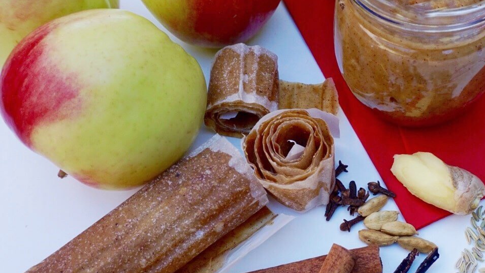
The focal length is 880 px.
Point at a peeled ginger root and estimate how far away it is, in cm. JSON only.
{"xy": [438, 182], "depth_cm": 38.7}
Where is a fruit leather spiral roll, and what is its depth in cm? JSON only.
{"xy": [294, 156], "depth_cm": 39.2}
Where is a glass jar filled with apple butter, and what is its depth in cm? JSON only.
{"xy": [425, 3], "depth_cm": 37.6}
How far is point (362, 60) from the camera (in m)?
0.390
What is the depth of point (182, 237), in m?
0.374
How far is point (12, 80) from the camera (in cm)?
38.3
